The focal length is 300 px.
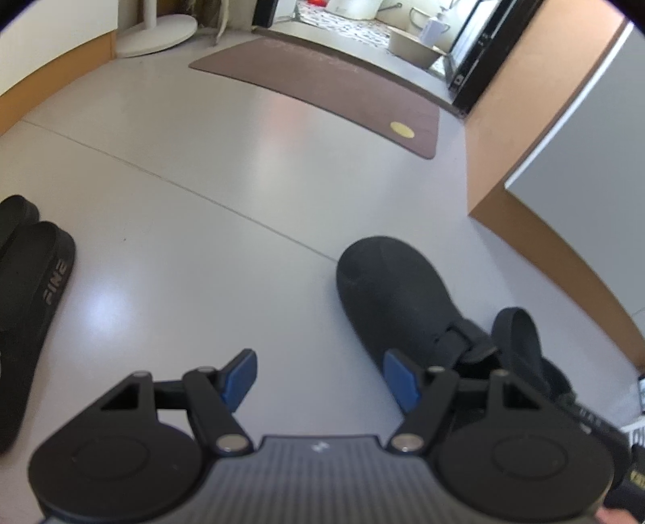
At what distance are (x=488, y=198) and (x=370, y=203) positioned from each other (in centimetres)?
21.3

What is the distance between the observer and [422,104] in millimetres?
681

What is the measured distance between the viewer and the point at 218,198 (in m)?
0.340

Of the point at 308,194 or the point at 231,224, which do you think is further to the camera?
the point at 308,194

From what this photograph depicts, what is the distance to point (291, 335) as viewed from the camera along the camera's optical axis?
11.34 inches

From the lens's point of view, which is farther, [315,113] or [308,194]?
[315,113]

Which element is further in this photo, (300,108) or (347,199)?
(300,108)

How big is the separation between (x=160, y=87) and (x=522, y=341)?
0.759 meters

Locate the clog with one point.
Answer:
(399, 298)

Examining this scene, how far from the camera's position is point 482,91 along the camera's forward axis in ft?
2.077

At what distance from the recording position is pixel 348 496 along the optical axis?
4.5 centimetres

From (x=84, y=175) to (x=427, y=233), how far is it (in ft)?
1.670

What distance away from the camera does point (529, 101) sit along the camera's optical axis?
34.9 centimetres

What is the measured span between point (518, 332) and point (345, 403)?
0.835ft

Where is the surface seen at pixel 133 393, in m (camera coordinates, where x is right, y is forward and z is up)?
(-0.062, 0.081, -0.036)

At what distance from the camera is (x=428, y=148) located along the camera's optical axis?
54.8 cm

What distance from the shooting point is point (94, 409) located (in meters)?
0.062

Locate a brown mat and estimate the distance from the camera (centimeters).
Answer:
[322,85], 56.7 centimeters

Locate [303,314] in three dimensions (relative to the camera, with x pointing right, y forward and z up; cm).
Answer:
(-1.8, 30.2, -3.0)
